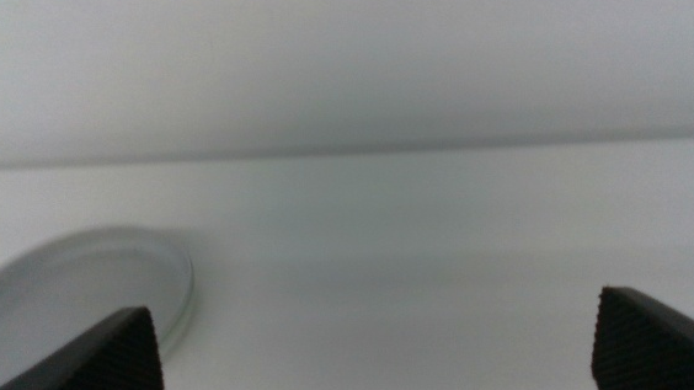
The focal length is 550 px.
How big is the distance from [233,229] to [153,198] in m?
0.12

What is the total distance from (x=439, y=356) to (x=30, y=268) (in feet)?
1.18

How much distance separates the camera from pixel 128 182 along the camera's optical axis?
0.62 metres

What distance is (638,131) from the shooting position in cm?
66.1

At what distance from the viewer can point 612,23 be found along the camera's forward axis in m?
0.59

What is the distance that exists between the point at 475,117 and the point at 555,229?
226mm

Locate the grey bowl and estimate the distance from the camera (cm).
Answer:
(76,290), 46.7 cm

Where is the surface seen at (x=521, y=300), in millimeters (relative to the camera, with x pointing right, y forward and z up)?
(133, 424, -81)

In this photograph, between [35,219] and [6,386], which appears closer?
[6,386]

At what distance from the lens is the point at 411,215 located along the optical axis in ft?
1.71

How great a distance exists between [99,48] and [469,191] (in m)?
0.44

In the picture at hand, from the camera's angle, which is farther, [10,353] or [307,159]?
[307,159]

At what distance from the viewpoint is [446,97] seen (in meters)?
0.66

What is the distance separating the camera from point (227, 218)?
0.55 meters

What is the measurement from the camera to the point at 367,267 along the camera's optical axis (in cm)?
47.2

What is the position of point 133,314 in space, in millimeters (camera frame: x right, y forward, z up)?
(-43, 112, -24)

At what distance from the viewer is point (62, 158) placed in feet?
2.38

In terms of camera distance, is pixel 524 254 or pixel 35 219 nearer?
pixel 524 254
